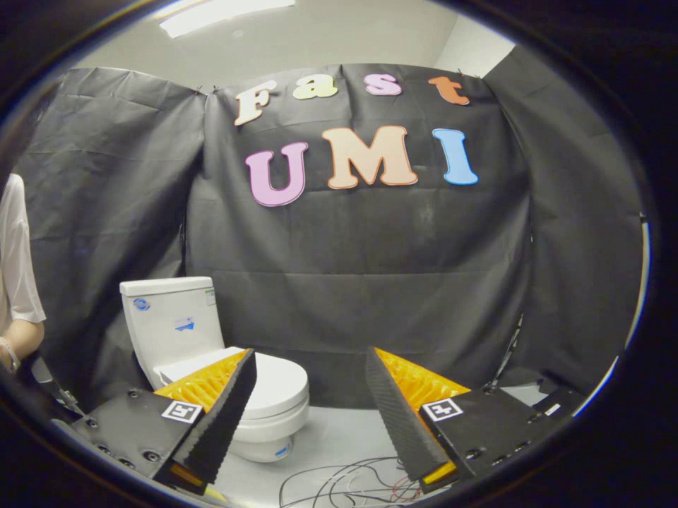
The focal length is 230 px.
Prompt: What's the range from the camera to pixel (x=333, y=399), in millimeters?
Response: ~831 millimeters.

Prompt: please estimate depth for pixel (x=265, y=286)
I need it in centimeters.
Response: ~90.3 centimeters.

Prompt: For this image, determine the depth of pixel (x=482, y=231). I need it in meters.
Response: ~0.759 meters.

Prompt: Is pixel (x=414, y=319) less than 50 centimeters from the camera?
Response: No.

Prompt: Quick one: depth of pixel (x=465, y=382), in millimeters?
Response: ~742 millimeters.

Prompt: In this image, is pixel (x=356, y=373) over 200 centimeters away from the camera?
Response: No.

